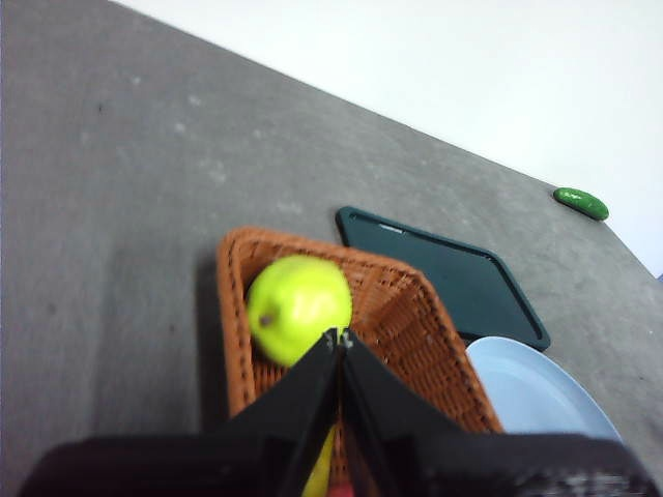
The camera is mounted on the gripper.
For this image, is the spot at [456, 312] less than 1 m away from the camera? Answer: yes
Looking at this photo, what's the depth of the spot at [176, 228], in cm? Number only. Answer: 39.9
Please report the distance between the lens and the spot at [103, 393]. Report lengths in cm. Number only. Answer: 27.4
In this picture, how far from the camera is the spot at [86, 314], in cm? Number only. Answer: 30.4
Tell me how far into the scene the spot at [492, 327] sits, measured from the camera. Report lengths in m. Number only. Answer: 0.532
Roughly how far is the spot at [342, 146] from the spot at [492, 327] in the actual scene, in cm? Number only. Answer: 33.1
